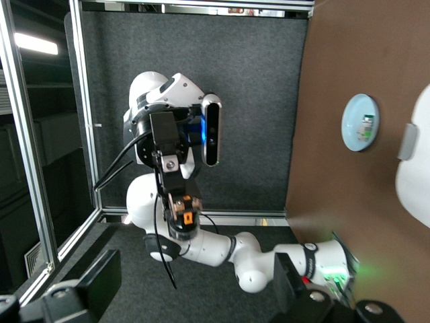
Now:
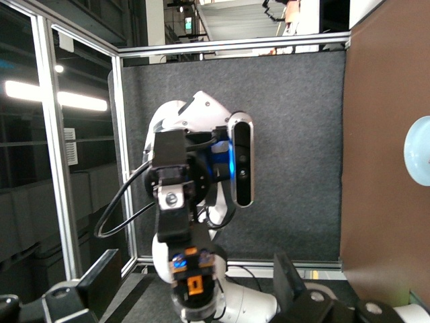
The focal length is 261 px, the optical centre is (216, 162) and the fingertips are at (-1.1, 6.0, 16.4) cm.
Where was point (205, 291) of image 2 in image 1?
[193, 222]
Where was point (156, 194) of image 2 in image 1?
[158, 161]
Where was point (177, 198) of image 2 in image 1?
[174, 164]
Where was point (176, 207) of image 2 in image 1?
[174, 170]
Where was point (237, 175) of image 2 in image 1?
[207, 143]
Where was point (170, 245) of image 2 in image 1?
[172, 194]
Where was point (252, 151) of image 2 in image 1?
[219, 123]
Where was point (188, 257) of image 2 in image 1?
[185, 201]
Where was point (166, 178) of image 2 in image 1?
[165, 150]
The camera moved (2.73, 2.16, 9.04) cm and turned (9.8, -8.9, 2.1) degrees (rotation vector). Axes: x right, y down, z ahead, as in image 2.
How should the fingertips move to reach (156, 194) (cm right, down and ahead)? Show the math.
Same point in image 1: (158, 161)
Lens distortion: small
Corrected for the turn = (158, 161) rotated by (-9.8, 8.9, -2.1) degrees = (200, 207)
Shift in x = 200 - 156 = 44 px
Pixels from centre = 200 - 216 = -16 px
Depth = (focal length * move right - pixels from centre * move ahead) / shift = (261 * 2.73 - (-16) * 9.04) / 44 = (712.53 - (-144.64)) / 44 = 857.17 / 44 = 19.5 cm
Right of the camera = (x - centre x) * depth / focal length = (156 - 216) * 19.5 / 261 = -4.5 cm
Down from the camera = (y - centre y) * depth / focal length = (194 - 162) * 19.5 / 261 = 2.4 cm
Offset = (right, down, depth) - fingertips = (-4.5, 2.4, 19.5) - (-1.1, 6.0, 16.4) = (-3.4, -3.6, 3.1) cm
Would closing now pinch that exact spot? no
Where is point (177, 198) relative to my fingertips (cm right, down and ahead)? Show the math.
Same point in image 1: (174, 164)
Lens distortion: small
Corrected for the turn = (174, 164) rotated by (-9.8, 8.9, -2.1) degrees = (216, 210)
Shift in x = 216 - 177 = 39 px
Pixels from centre = 216 - 216 = 0 px
Depth = (focal length * move right - pixels from centre * move ahead) / shift = (261 * 2.73 - 0 * 9.04) / 39 = (712.53 - 0) / 39 = 712.53 / 39 = 18.3 cm
Right of the camera = (x - centre x) * depth / focal length = (177 - 216) * 18.3 / 261 = -2.7 cm
Down from the camera = (y - centre y) * depth / focal length = (198 - 162) * 18.3 / 261 = 2.5 cm
Offset = (right, down, depth) - fingertips = (-2.7, 2.5, 18.3) - (-1.1, 6.0, 16.4) = (-1.6, -3.5, 1.9) cm
Would closing now pinch that exact spot? no
